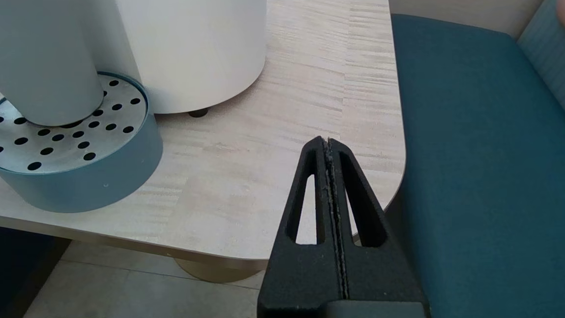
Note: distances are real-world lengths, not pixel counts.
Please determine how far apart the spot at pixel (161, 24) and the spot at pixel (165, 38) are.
about 1.1 centimeters
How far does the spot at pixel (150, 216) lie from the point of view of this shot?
about 25.0 centimeters
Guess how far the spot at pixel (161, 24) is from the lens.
about 24.0 centimeters
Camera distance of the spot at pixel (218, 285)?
about 97.3 centimeters
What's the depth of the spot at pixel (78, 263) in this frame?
about 101.1 centimeters
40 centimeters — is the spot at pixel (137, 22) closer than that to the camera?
yep
